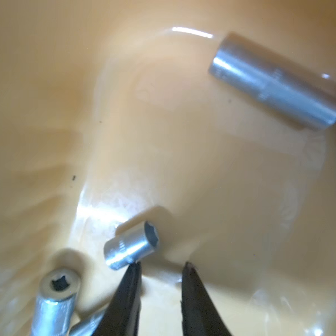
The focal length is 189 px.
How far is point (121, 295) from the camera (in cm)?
7.2
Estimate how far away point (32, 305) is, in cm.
10.3
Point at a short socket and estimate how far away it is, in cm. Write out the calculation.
Position in the image: (132, 247)
Opposite edges: (105, 261), (157, 231)
Apparent span = √((157 - 105)² + (261 - 231)²) = 60 px
Physical span ≈ 3.0 cm
Depth = focal length × physical span / apparent span = 189 × 3.0 / 60 = 9.4 cm
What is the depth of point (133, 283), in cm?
7.9
